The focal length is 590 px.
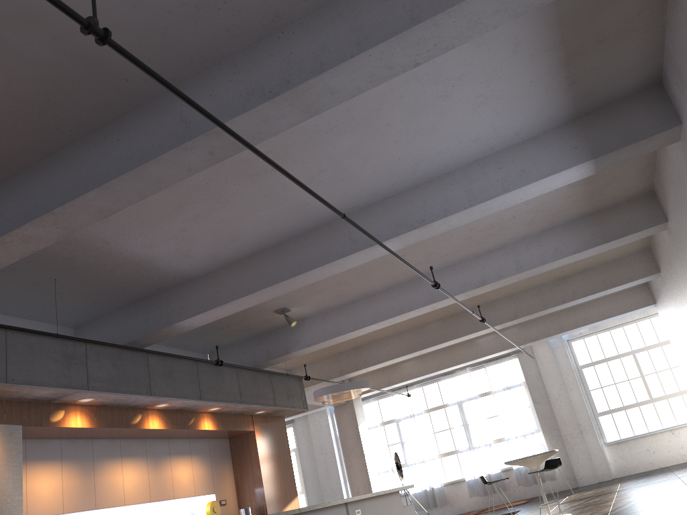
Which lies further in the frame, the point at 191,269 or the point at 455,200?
the point at 191,269

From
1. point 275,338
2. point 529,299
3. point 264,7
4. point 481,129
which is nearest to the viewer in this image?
point 264,7

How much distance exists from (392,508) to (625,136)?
256 inches

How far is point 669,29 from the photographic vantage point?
5.00 m

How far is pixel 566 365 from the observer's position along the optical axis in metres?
16.4

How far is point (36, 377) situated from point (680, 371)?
49.0 feet

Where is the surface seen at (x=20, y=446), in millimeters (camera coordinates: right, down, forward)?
(-3700, 1876, 6314)

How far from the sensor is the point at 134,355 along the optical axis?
7673 millimetres

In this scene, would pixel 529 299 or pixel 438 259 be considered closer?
pixel 438 259

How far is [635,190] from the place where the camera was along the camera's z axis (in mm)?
8298

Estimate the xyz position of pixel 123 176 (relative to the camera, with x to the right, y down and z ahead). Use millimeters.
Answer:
(-1833, -707, 4444)

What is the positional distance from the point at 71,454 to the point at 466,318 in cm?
746

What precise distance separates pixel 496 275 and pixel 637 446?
9.21m

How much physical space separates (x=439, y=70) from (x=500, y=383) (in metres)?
13.4

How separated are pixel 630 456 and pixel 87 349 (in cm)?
1367

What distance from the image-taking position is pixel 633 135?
586 cm

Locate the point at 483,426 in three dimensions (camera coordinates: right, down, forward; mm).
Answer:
(3250, 4431, 16829)

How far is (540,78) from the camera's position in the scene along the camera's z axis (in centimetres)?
535

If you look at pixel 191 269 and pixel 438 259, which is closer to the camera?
pixel 191 269

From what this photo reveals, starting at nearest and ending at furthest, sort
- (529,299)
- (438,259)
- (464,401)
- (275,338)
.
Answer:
(438,259), (275,338), (529,299), (464,401)

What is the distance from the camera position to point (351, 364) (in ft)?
42.1

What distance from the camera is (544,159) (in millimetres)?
6168

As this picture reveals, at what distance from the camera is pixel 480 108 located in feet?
18.3
